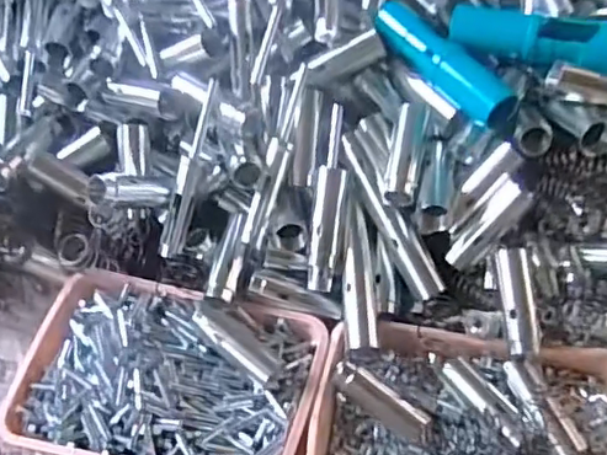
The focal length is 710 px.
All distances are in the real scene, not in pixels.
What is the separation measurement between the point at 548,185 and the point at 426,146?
0.088 m

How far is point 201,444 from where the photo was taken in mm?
456

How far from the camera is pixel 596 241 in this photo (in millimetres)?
507

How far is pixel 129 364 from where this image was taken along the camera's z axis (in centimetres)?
47.8

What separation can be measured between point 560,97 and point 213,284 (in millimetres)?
274

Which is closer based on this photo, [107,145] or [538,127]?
[538,127]

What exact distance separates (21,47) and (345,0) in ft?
0.860

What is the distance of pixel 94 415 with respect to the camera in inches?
18.25

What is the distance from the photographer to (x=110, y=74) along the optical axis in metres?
0.533

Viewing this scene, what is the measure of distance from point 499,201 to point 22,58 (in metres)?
0.385

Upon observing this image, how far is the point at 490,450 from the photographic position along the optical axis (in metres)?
0.458

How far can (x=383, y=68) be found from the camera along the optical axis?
1.789 ft

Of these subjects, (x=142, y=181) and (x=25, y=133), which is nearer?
(x=142, y=181)

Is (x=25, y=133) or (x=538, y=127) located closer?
(x=538, y=127)

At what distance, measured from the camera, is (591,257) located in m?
0.501

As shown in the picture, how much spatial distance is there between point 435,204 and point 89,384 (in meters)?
0.264

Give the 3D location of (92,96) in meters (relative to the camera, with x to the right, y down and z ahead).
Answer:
(-0.158, -0.098, 0.540)

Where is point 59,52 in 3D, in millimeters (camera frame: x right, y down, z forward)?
(-186, -133, 551)

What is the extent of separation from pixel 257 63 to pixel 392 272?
0.179m

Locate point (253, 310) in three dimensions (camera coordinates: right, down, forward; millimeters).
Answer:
(-36, 60, 507)

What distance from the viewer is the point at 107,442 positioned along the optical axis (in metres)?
0.458
